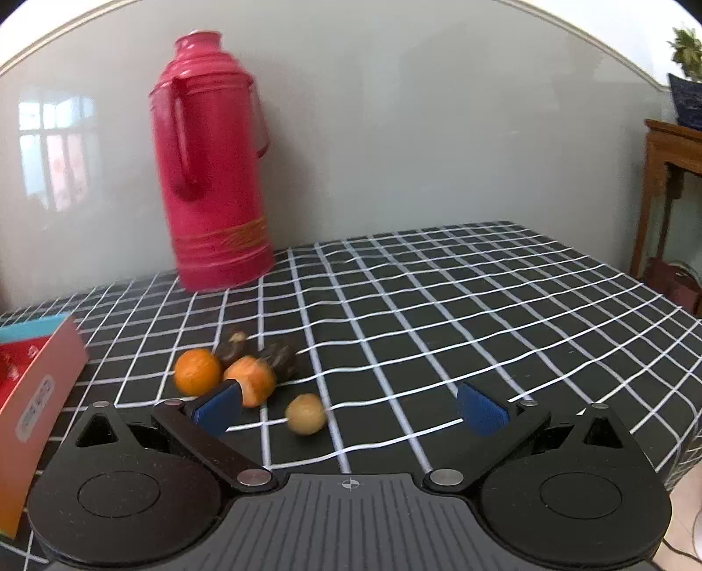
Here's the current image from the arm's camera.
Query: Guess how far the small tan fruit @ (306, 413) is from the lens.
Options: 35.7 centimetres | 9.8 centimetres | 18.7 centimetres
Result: 18.7 centimetres
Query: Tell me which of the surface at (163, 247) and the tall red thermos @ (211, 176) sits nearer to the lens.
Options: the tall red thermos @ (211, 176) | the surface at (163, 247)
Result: the tall red thermos @ (211, 176)
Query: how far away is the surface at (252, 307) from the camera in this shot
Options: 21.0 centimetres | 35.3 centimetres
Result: 35.3 centimetres
